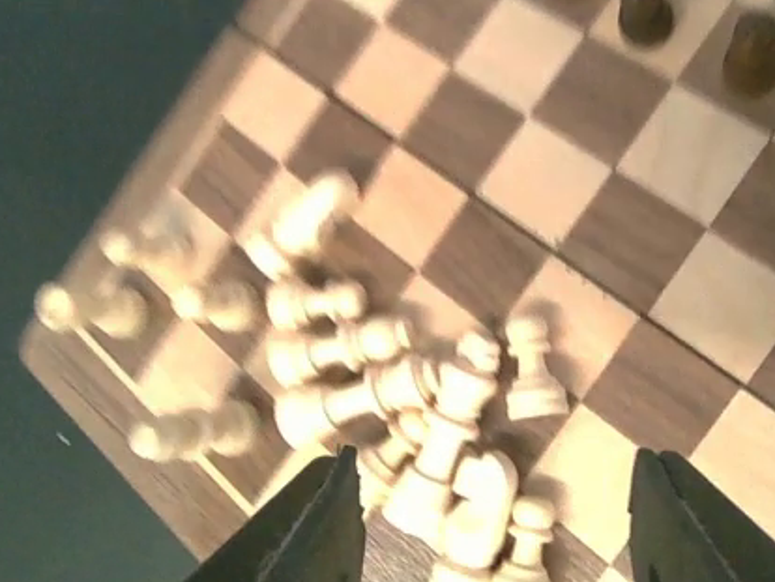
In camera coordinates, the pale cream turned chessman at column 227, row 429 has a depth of 21.7 cm.
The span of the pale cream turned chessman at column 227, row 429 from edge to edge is 1.3 cm.
